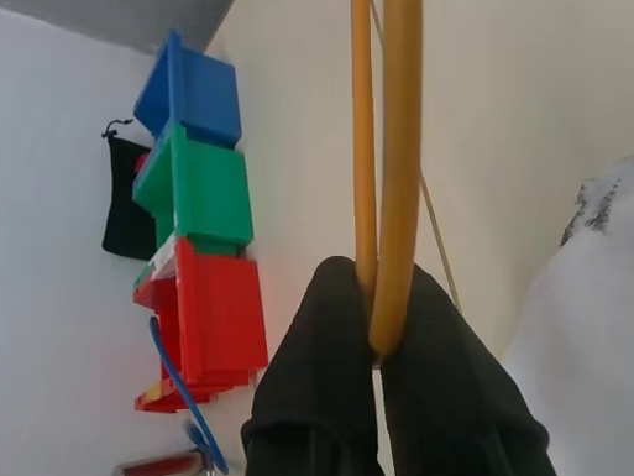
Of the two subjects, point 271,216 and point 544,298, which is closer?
point 544,298

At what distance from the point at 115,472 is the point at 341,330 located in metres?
0.496

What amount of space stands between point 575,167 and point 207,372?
0.297 meters

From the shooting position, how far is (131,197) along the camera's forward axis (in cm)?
59.4

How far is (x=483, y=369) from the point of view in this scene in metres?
0.062

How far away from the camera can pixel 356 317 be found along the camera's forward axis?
2.73 inches

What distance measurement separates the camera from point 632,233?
0.519 feet

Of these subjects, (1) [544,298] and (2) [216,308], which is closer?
(1) [544,298]

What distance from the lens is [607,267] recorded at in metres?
0.163

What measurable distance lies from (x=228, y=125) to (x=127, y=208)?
17.2 centimetres

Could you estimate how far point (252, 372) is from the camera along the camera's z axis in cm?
42.1

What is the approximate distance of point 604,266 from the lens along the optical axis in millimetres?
163

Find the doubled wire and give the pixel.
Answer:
(401, 126)

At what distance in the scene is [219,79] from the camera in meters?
0.537

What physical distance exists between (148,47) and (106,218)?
1.001ft

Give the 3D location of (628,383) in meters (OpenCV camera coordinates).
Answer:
(0.100, 0.047, 0.152)

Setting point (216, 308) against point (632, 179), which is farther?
point (216, 308)

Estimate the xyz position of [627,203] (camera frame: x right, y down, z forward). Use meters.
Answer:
(0.106, -0.012, 0.163)
